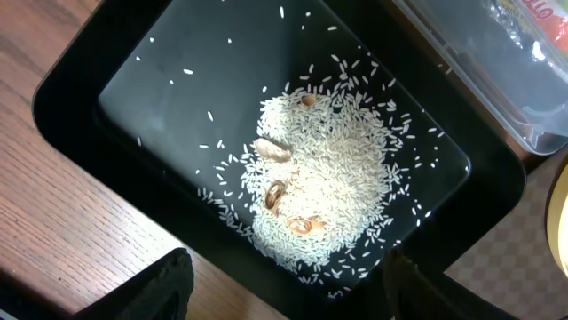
> Depth to the black tray at (77, 129), please. Reply in plain English.
Estimated at 7.5 inches.
> Vertical misalignment, gripper frame, to the black tray at (77, 129): how much and which way? Reply in plain English.
Offset is 0.3 inches up.
> Find the left/right offset of the black tray at (77, 129) relative to the tips of the gripper. Reply in plain English.
For the black tray at (77, 129): 5.5 inches left.
